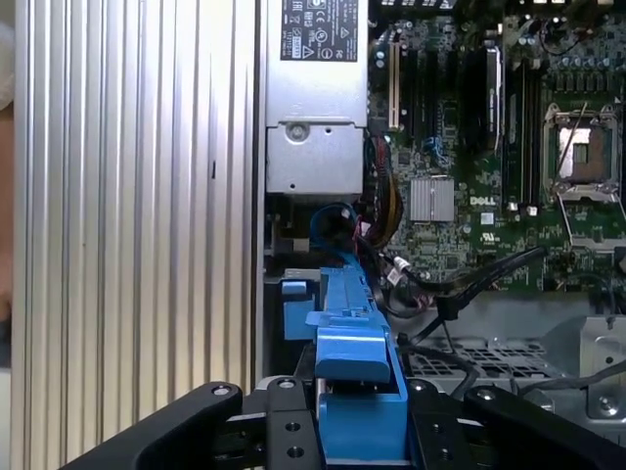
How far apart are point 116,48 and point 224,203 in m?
0.204

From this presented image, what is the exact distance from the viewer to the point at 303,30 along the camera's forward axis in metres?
0.247

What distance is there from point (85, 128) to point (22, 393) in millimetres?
295

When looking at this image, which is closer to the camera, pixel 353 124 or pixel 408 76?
pixel 353 124

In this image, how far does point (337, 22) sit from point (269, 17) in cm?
4.4

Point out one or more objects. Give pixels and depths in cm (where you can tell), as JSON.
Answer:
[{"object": "blue carrier", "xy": [357, 353], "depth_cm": 11.2}, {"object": "blue disk wire", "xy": [328, 220]}]

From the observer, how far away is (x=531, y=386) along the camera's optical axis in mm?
287

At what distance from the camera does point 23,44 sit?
0.415m

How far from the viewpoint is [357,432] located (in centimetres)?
10.6

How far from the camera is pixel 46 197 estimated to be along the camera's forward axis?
16.33 inches

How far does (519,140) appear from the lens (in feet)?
1.219

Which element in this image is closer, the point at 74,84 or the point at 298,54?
the point at 298,54

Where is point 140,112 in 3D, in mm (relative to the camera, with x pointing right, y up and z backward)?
(-188, 137, -415)

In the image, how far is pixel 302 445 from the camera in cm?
8.3

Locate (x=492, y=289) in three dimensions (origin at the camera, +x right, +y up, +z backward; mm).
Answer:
(182, -51, -391)

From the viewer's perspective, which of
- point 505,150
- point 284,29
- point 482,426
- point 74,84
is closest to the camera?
point 482,426

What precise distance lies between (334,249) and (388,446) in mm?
220

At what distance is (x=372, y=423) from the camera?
106mm
